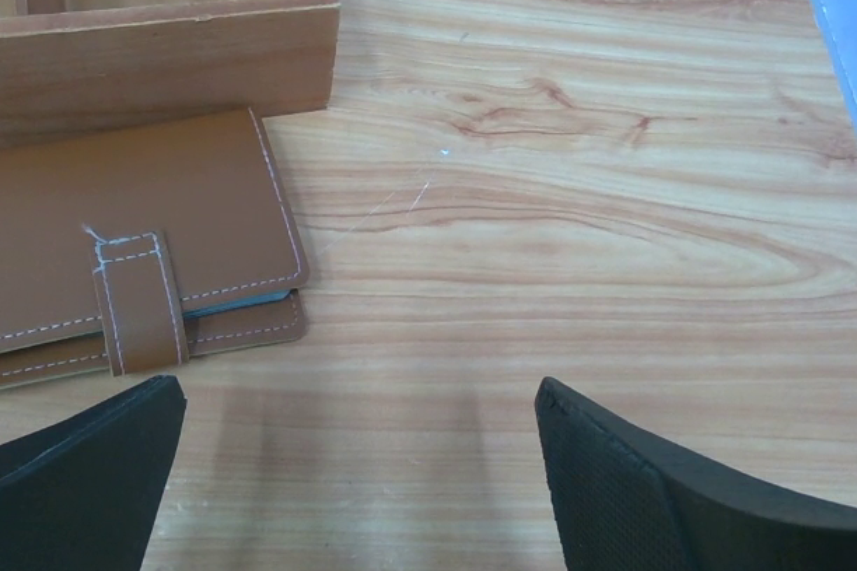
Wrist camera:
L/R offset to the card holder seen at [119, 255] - 0.069 meters left
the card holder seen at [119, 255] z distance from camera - 0.175 meters
